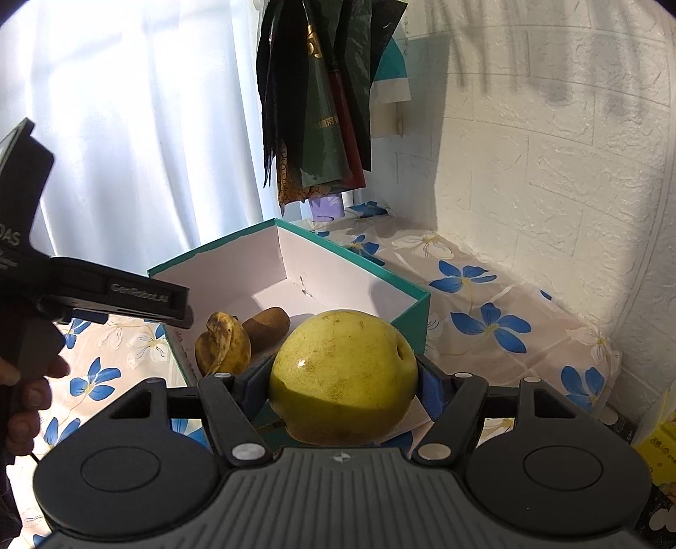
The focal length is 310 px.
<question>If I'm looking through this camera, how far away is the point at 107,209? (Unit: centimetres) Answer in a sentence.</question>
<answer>It's about 51.5 cm away.</answer>
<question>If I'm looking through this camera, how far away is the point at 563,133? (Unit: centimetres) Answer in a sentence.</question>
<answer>It's about 29.2 cm away.</answer>
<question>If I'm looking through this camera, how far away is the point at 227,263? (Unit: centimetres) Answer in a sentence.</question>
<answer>It's about 43.9 cm away.</answer>
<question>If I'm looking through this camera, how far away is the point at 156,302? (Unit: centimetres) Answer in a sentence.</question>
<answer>It's about 14.9 cm away.</answer>
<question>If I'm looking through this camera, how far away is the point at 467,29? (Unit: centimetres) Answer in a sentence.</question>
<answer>It's about 32.8 cm away.</answer>
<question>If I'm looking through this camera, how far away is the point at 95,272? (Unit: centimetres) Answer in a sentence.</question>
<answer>It's about 12.2 cm away.</answer>
